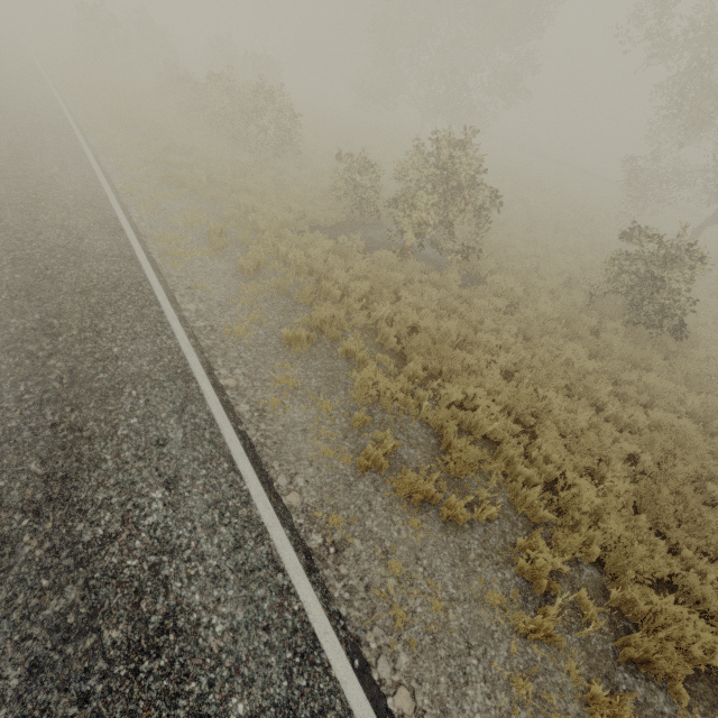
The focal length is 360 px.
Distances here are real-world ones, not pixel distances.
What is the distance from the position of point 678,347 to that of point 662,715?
9840mm

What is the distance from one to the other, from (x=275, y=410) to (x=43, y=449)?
2.86m

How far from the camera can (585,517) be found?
5.40 metres

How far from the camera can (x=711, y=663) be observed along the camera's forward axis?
163 inches

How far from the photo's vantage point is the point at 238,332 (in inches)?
276

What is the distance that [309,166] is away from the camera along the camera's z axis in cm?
1678

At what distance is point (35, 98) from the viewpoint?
15.8m

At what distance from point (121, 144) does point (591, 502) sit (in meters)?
19.0

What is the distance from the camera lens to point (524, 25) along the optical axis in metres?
24.7

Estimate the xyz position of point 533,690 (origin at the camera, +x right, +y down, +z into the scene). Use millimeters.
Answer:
(1843, 3503, 3793)

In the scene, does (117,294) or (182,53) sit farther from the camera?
(182,53)

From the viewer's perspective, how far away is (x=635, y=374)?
30.1 ft

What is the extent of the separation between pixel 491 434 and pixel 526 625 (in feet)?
9.81

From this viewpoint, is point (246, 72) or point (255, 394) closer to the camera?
point (255, 394)

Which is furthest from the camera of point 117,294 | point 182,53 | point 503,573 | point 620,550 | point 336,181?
point 182,53

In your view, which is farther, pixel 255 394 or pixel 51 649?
pixel 255 394

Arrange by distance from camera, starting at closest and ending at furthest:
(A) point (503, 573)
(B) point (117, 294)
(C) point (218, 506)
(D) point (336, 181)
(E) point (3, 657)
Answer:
1. (E) point (3, 657)
2. (C) point (218, 506)
3. (A) point (503, 573)
4. (B) point (117, 294)
5. (D) point (336, 181)

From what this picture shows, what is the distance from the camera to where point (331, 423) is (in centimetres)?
588

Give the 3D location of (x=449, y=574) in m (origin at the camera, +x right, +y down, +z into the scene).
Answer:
(1.13, 2.70, 4.50)

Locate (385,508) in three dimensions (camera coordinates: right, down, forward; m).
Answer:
(0.37, 2.08, 4.98)

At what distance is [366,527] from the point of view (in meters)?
4.72
